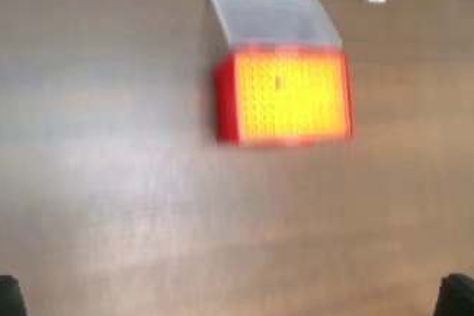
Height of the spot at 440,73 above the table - 0.0 cm
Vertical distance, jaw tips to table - 35.9 cm
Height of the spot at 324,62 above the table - 5.7 cm
